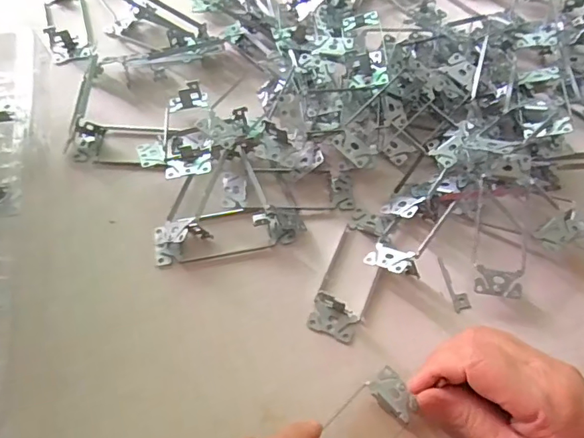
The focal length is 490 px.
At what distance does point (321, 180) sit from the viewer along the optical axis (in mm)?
401

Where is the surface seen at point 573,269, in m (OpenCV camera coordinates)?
(0.215, 0.039, 0.374)

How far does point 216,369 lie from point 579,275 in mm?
279

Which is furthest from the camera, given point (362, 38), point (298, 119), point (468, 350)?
point (362, 38)

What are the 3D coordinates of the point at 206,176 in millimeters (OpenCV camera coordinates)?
(-69, -34, 397)

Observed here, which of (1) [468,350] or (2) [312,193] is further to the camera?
(2) [312,193]

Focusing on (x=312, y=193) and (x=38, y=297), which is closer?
(x=38, y=297)

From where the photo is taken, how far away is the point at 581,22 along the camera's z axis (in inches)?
18.95

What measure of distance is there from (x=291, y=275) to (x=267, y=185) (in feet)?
0.269

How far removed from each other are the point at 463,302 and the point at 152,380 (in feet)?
0.742

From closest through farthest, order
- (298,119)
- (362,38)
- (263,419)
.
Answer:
(263,419) < (298,119) < (362,38)

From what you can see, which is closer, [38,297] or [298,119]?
[38,297]

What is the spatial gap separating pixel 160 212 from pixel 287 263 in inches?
4.20

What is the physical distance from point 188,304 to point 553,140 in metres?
0.311

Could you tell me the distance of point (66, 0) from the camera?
494 millimetres

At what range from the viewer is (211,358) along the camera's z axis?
33.4 centimetres

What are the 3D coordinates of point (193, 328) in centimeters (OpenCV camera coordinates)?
(-6.8, 7.6, 34.1)

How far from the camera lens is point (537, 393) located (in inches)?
10.22

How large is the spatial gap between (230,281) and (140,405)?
100 mm

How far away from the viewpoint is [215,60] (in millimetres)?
457

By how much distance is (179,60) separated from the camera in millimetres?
442

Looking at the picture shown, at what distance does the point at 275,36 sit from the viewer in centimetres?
44.0

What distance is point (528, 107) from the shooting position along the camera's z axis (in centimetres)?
39.9
